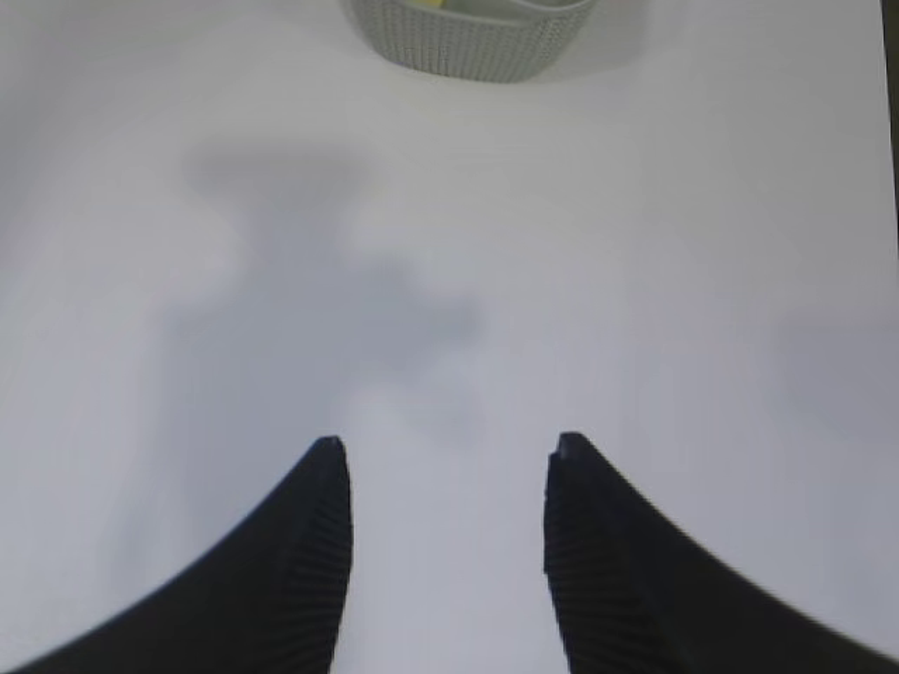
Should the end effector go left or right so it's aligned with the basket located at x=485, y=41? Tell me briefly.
From what I can see, right.
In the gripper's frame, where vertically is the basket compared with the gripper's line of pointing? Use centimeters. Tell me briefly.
Go 5.0 centimeters up.
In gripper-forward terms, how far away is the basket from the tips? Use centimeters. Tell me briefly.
31.5 centimeters ahead.
